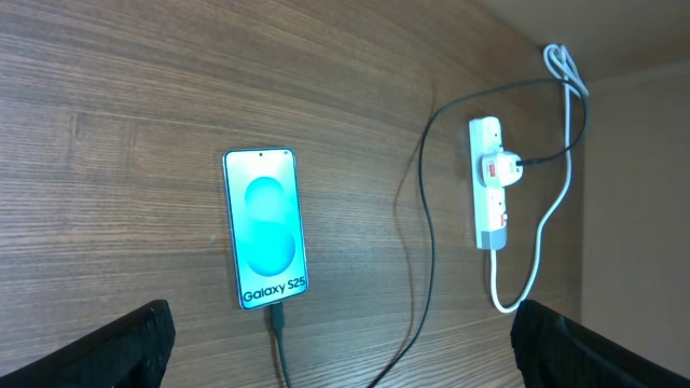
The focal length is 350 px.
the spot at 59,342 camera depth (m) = 0.244
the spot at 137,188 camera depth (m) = 0.275
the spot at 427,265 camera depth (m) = 0.482
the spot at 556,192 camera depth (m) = 0.737
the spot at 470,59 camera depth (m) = 0.552
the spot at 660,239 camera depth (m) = 0.707
